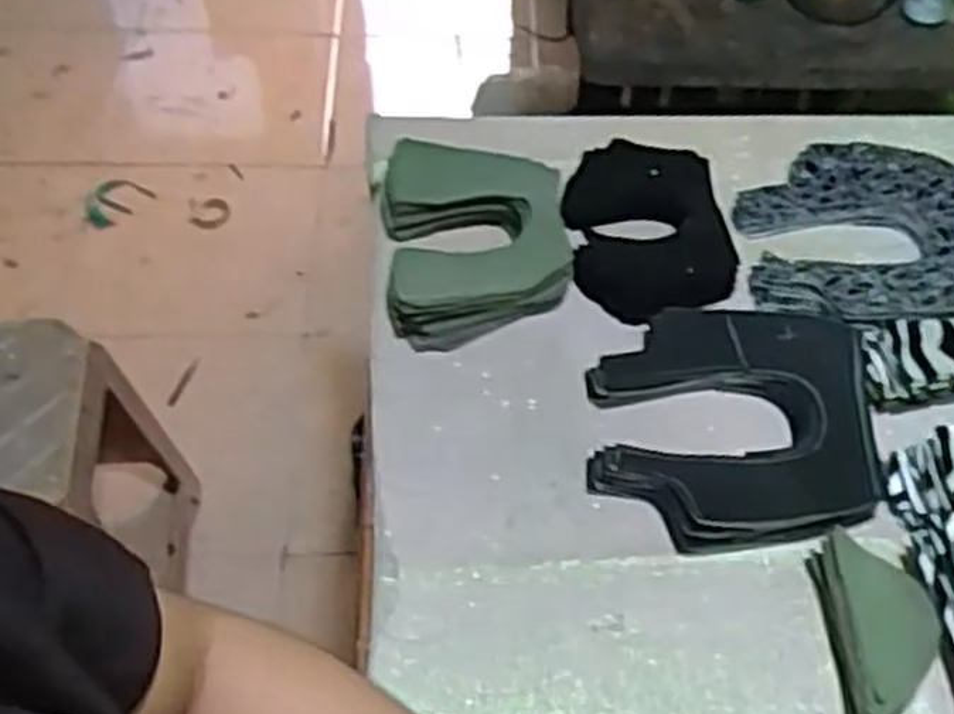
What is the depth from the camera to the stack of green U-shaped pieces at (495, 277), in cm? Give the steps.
Edge pixels: (446, 145), (446, 349)
Physical size across the view ≈ 15.7 cm
Apparent size = 349 − 145 = 204 px
Focal length ≈ 1060 px
Distance = focal length × physical size / apparent size = 1060 × 15.7 / 204 = 81.6 cm
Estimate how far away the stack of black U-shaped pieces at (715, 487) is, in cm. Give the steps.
Edge pixels: (586, 463), (879, 463)
Physical size across the view ≈ 20.2 cm
Apparent size = 879 − 586 = 293 px
Distance = focal length × physical size / apparent size = 1060 × 20.2 / 293 = 73.1 cm
